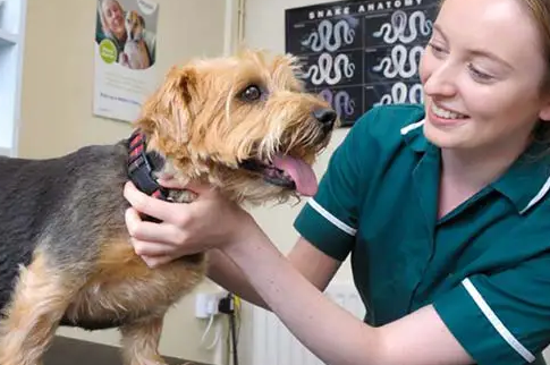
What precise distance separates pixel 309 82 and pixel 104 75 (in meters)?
1.00

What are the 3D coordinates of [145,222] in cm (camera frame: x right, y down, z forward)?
(-18, 6, 86)

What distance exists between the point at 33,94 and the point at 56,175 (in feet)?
3.64

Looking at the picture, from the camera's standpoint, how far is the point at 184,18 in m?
2.71

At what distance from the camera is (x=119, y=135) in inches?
91.9

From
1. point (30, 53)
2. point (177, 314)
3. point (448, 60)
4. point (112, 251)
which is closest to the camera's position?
point (112, 251)

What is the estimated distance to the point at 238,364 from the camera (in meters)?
2.89

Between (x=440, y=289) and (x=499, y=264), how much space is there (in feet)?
0.48

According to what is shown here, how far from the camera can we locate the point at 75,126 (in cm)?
212

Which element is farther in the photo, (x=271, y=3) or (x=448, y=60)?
(x=271, y=3)

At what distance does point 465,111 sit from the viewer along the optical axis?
103 cm

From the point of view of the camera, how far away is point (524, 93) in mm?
1033

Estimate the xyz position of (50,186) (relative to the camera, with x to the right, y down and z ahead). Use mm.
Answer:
(-351, 6, 944)

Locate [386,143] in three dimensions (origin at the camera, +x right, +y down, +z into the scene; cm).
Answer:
(23, -8, 131)

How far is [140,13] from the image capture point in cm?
242

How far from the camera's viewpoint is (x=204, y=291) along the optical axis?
2736mm

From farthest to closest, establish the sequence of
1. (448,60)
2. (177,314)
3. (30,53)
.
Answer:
(177,314) → (30,53) → (448,60)

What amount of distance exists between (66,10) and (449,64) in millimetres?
1485

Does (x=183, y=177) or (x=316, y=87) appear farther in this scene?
(x=316, y=87)

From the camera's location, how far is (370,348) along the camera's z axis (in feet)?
3.22

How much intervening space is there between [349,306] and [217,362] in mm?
725

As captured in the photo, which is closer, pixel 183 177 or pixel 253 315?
pixel 183 177

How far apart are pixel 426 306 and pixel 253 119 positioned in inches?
17.4
